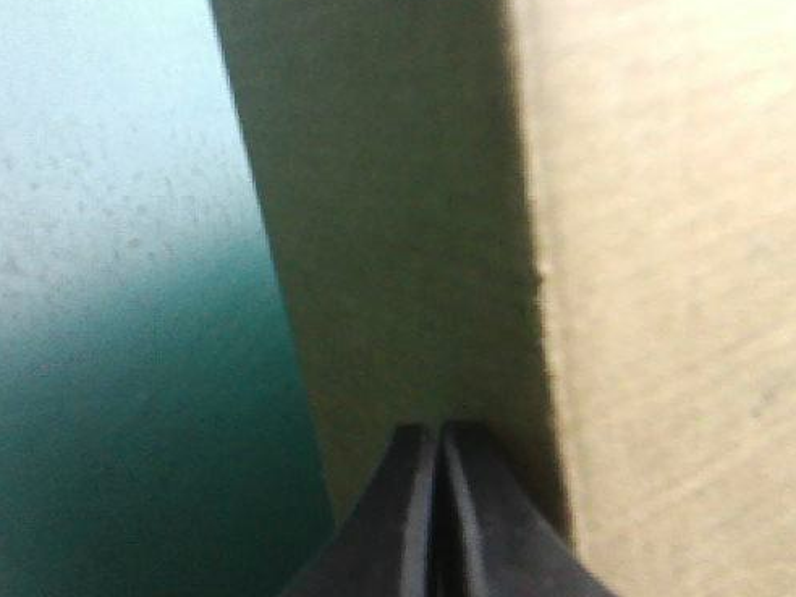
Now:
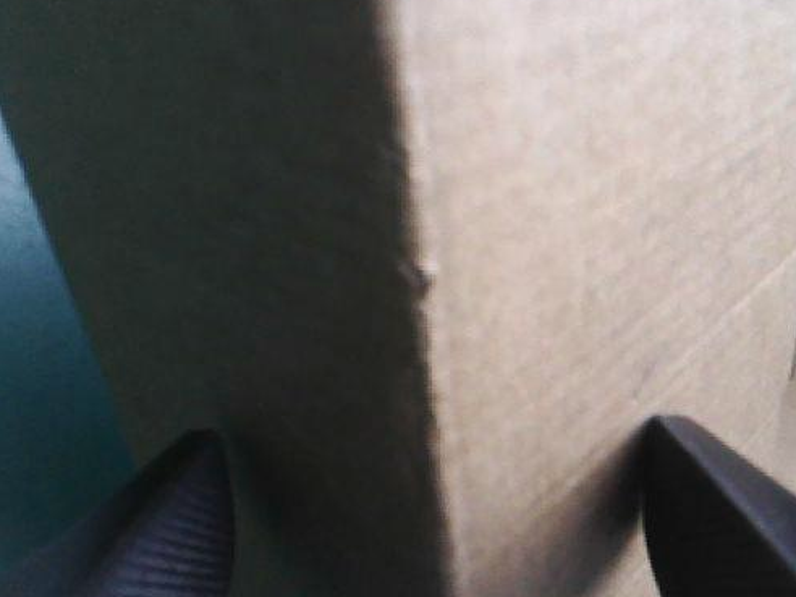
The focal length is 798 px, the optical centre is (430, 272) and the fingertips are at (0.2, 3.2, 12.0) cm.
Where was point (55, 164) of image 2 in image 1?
[293, 235]
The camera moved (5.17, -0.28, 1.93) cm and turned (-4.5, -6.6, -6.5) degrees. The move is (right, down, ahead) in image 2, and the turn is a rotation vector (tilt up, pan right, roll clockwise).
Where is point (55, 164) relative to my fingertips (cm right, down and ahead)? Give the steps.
In image 1: (293, 235)
Lens distortion: small
Corrected for the turn = (293, 235) rotated by (4.5, 6.6, 6.5) degrees = (394, 163)
Parallax in x = 394 - 55 = 339 px
Pixels from centre = 394 - 430 = -36 px
Depth = (focal length * move right - pixels from centre * move ahead) / parallax = (798 * 5.17 - (-36) * 1.93) / 339 = (4125.66 - (-69.48)) / 339 = 4195.14 / 339 = 12.4 cm
Right of the camera = (x - centre x) * depth / focal length = (55 - 430) * 12.4 / 798 = -5.8 cm
Down from the camera = (y - centre y) * depth / focal length = (164 - 272) * 12.4 / 798 = -1.7 cm
From the fingertips = (right, down, depth) - fingertips = (-5.8, -1.7, 12.4) - (0.2, 3.2, 12.0) = (-6.0, -4.9, 0.4) cm
Between the fingers? no
